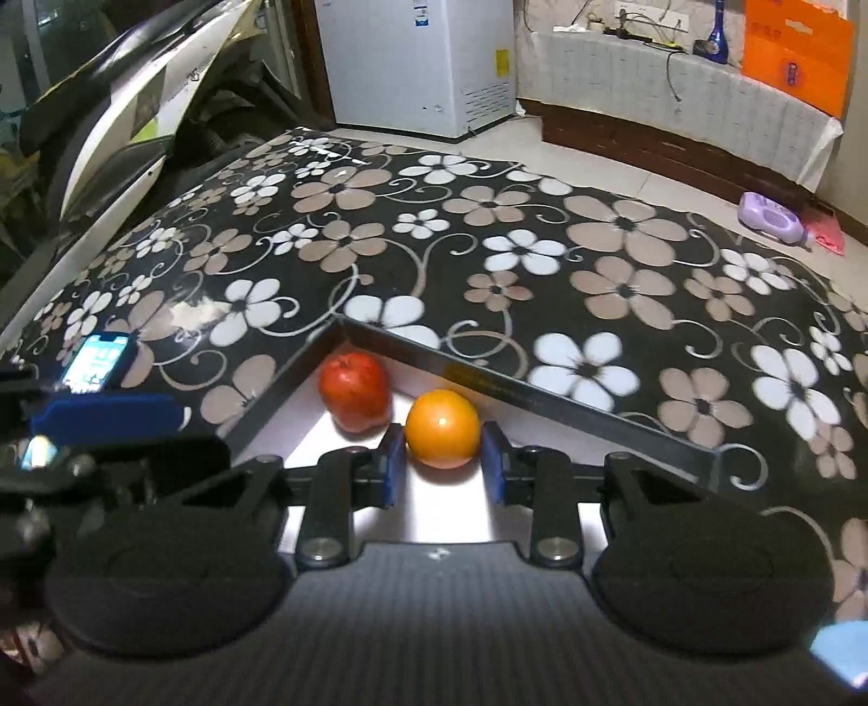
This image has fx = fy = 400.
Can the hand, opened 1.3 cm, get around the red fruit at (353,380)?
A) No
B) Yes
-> A) No
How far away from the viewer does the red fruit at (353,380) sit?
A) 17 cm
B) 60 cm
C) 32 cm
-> A) 17 cm
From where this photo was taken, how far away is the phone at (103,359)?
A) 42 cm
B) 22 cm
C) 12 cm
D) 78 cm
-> B) 22 cm
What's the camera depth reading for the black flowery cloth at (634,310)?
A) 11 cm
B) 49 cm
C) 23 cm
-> C) 23 cm
